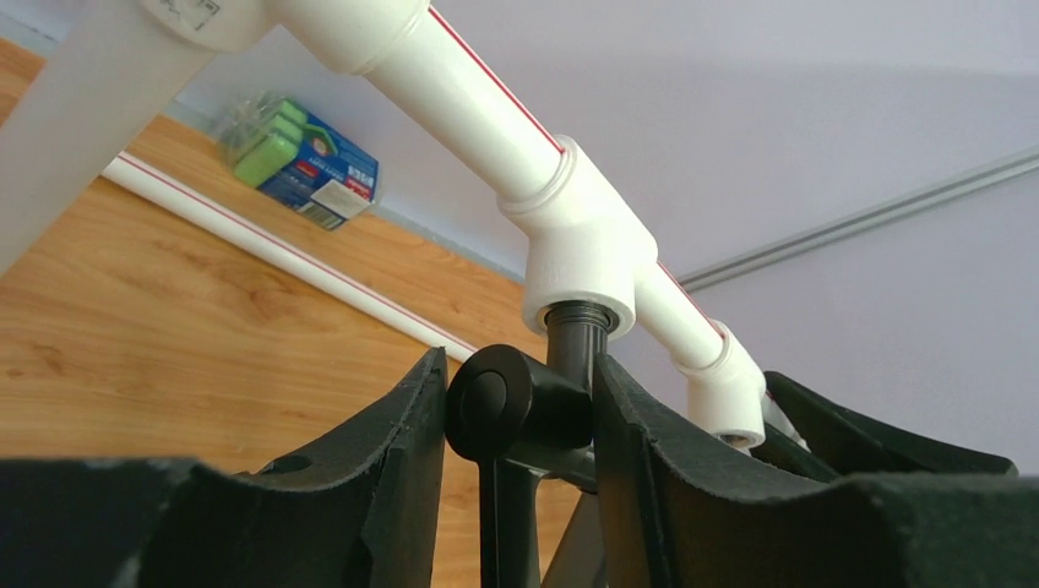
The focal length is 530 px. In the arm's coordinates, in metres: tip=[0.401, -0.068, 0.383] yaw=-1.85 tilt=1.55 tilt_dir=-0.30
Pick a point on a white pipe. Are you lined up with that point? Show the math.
White pipe: pixel (128, 170)
Where the gripper would land if lowered straight down: (57, 543)
Gap right in the image: about -0.084 m, ignoring height (the point only appears right of the landing spot because of the viewpoint)
Gap up in the image: about 0.258 m
Image right, in the arm's axes = (cos(yaw), sin(yaw)) = (cos(-1.85), sin(-1.85)) = (-0.276, -0.961)
Image up, in the arm's axes = (-sin(yaw), cos(yaw)) = (0.961, -0.276)
Move = gap right * image right + gap up * image up = -0.084 * (-0.276, -0.961) + 0.258 * (0.961, -0.276) = (0.271, 0.010) m
Goal = tip + move = (0.401, -0.068) + (0.271, 0.010) = (0.672, -0.058) m
Length of the move = sqrt(0.271^2 + 0.010^2) = 0.271 m
Lined up (within 0.02 m)? 0.271 >= 0.02, so no
